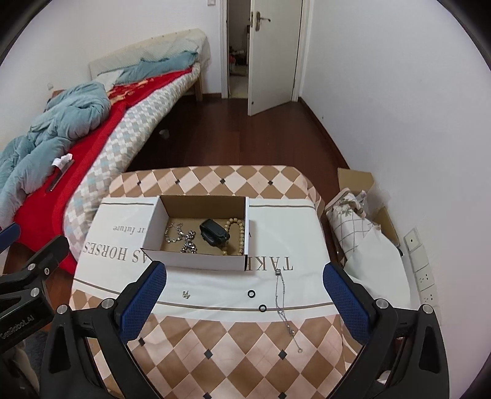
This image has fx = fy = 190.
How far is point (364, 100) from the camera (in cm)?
82.5
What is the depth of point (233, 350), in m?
0.246
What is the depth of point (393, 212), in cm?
70.0
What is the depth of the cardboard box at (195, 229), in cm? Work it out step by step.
Physical span ≈ 13.8 cm
Edge pixels: (194, 268), (196, 195)
Apparent span = √((196 − 194)² + (268 − 195)²) = 73 px
Depth = focal length × physical span / apparent span = 190 × 13.8 / 73 = 35.9 cm
